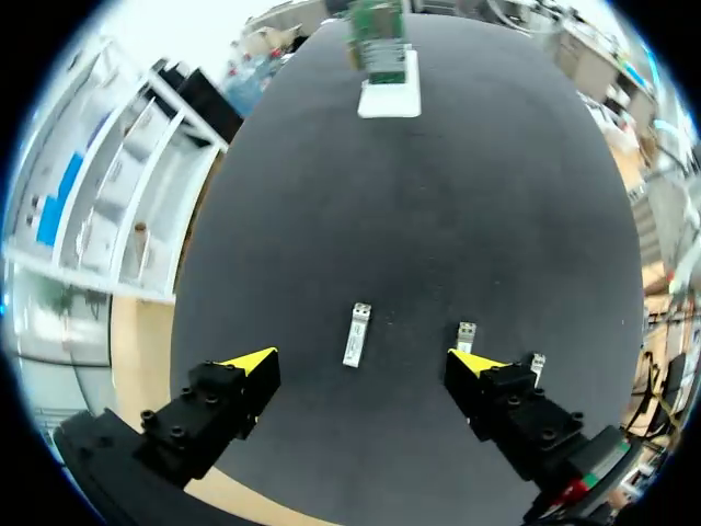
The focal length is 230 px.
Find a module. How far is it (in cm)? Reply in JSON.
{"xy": [356, 334], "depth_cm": 19.5}
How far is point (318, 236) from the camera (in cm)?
22.8
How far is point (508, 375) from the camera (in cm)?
6.6
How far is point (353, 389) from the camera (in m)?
0.18
